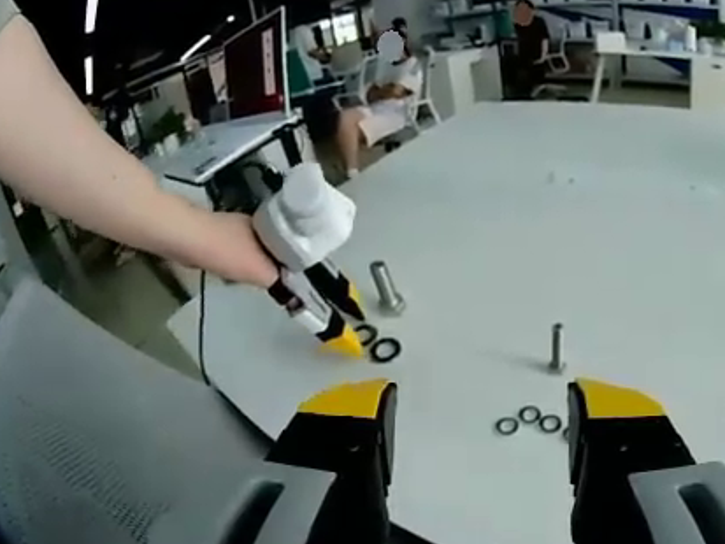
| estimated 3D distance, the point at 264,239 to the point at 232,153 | 45 cm |
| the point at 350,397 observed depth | 10 cm |
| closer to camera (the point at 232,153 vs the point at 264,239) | The point at 264,239 |
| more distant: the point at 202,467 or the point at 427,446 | The point at 202,467 |
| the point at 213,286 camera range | 63 cm |
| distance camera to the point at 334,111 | 251 cm |
